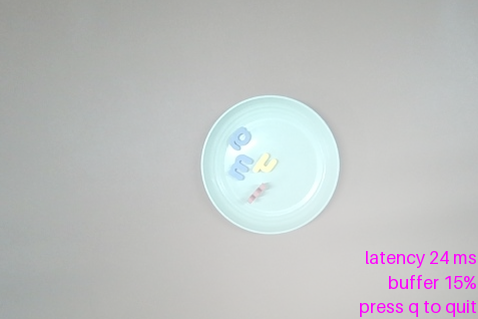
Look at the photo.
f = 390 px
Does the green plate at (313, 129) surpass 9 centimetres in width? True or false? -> true
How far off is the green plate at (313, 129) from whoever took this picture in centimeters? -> approximately 55.8 centimetres
